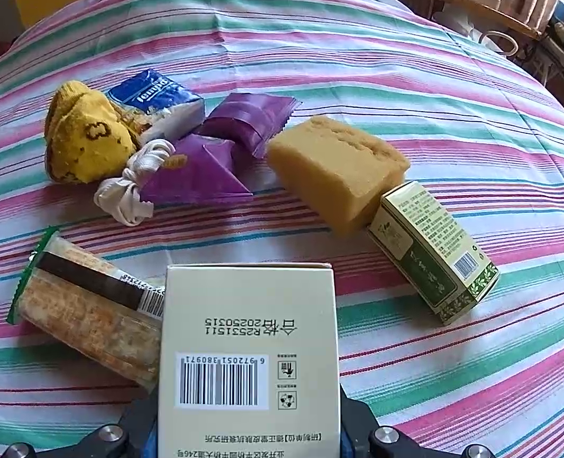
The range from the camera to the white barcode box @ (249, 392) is 8.2 cm.
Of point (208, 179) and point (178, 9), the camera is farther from point (178, 9).
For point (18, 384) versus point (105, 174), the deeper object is point (105, 174).
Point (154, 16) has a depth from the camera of 27.6 cm.
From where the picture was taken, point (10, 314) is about 12.8 cm away.
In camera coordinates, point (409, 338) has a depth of 15.1 cm.
